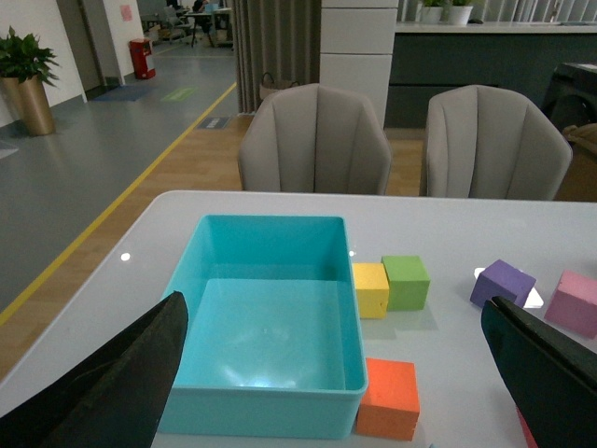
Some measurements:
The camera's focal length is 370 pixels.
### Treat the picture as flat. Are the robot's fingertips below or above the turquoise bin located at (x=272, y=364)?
Above

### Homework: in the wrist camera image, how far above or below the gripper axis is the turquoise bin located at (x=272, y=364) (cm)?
33.2 down

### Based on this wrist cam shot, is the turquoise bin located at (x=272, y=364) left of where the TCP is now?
Yes

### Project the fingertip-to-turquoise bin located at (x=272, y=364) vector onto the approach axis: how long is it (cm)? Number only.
26.0

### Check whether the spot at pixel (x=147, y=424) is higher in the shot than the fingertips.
No

